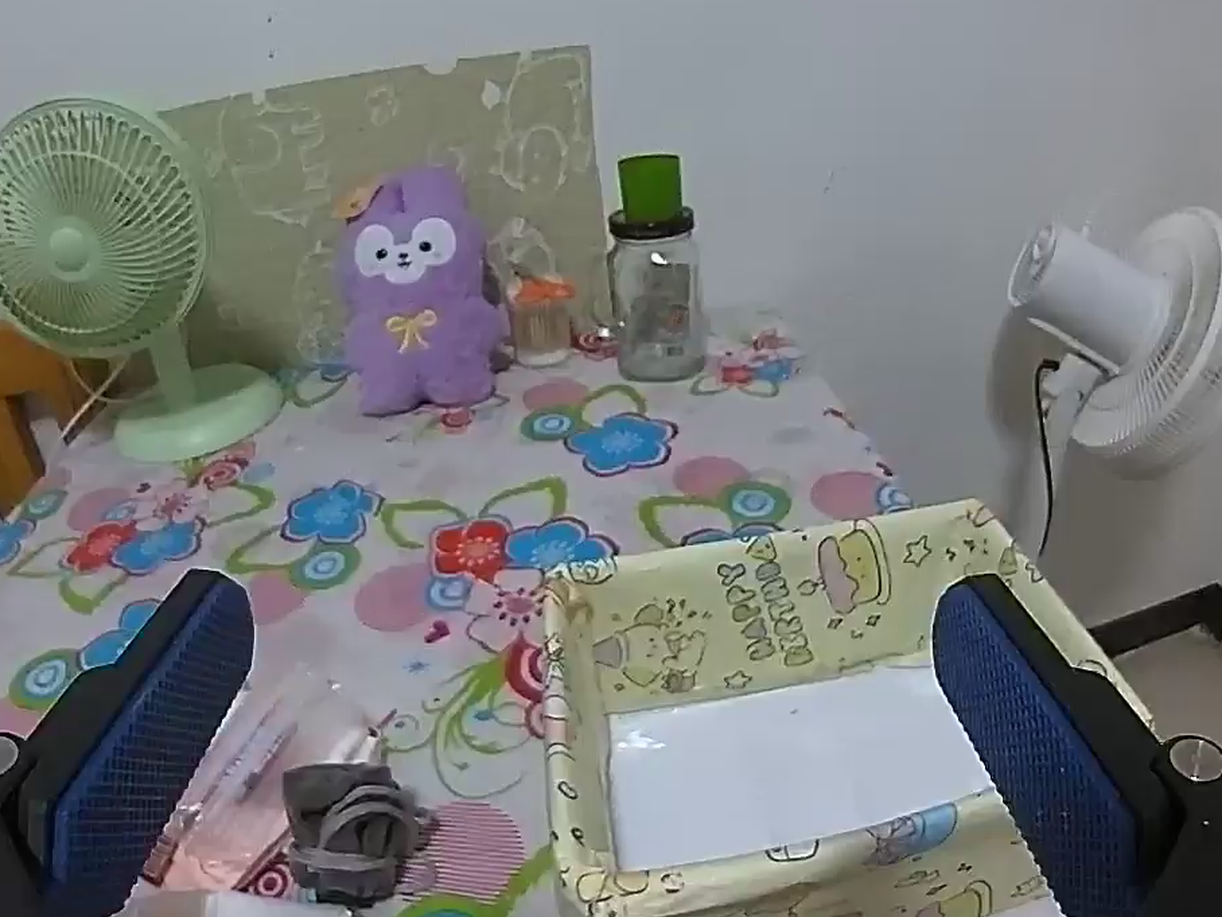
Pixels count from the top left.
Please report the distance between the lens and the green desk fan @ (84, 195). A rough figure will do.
Approx. 0.53 meters.
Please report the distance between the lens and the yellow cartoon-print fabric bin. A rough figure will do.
Approx. 0.34 meters.
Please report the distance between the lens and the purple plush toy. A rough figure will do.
Approx. 0.69 meters.
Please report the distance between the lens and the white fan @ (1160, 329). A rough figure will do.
Approx. 0.66 meters.
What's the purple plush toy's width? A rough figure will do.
Approx. 0.12 meters.
